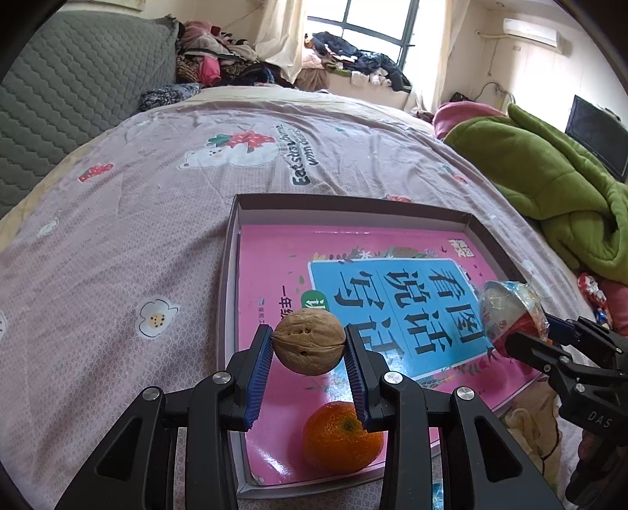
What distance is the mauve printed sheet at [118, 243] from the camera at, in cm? 17.6 cm
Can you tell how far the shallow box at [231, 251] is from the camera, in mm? 178 mm
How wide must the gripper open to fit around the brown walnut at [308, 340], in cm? 3.3 cm
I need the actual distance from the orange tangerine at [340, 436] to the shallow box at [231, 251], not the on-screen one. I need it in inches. 5.7 in
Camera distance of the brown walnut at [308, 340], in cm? 10.2 cm
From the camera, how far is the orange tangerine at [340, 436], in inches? 3.5 in
